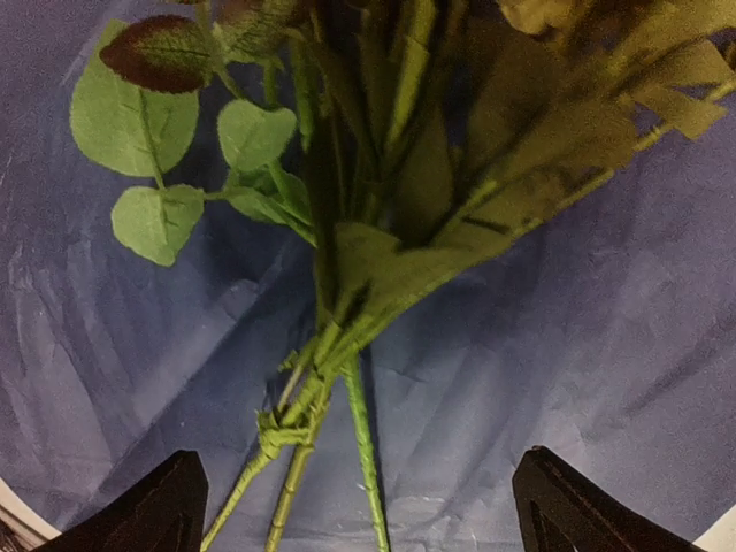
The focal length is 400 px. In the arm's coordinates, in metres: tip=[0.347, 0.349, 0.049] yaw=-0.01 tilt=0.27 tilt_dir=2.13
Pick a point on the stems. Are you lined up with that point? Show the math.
Stems: at (358, 406)
Going straight down, the gripper lands at: (385, 383)
Error right in the picture ≈ -0.011 m
Error up in the picture ≈ -0.011 m
Picture right, in the arm's axes = (cos(yaw), sin(yaw)) = (cos(-0.01), sin(-0.01)) = (1.000, -0.010)
Picture up, in the arm's axes = (-sin(yaw), cos(yaw)) = (0.010, 1.000)
Move = error right · picture right + error up · picture up = -0.011 · (1.000, -0.010) + (-0.011) · (0.010, 1.000) = (-0.011, -0.011) m
New position = tip + move = (0.347, 0.349) + (-0.011, -0.011) = (0.336, 0.338) m
Length of the move = √((-0.011)² + (-0.011)²) = 0.016 m
Lined up (within 0.02 m)? 0.016 < 0.02, so yes
